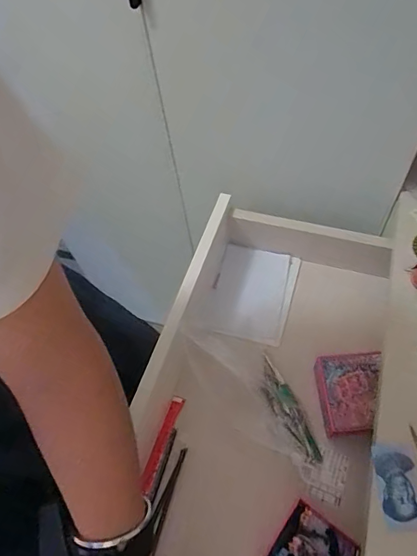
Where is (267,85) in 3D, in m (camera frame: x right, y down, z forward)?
(0.061, -0.195, 0.398)

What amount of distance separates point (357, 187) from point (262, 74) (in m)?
0.208

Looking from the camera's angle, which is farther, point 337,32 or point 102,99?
point 102,99

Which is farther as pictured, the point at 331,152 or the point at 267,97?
the point at 331,152

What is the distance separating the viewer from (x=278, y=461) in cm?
47.5

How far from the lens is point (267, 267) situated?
637 millimetres

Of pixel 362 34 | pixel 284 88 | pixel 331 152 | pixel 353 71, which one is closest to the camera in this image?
pixel 362 34

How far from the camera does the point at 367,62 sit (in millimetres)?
299

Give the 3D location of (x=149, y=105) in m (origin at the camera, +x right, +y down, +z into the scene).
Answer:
(-0.077, -0.228, 0.533)

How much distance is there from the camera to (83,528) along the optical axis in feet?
0.976

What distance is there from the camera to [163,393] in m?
0.541

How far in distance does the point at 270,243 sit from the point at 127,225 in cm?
24.6

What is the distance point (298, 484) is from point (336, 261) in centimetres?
32.2

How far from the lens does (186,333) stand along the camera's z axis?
554mm

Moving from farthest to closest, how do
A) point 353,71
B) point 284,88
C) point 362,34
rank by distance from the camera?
point 284,88
point 353,71
point 362,34

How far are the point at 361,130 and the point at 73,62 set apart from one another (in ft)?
1.191

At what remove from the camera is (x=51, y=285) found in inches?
9.97

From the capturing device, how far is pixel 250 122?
0.472m

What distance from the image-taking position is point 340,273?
0.630 metres

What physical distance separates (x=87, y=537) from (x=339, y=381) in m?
0.317

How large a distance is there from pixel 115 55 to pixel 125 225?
0.271 m

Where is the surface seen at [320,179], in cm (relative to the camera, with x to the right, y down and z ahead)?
(15.1, -13.1, 52.0)

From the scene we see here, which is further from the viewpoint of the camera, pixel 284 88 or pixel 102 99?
pixel 102 99
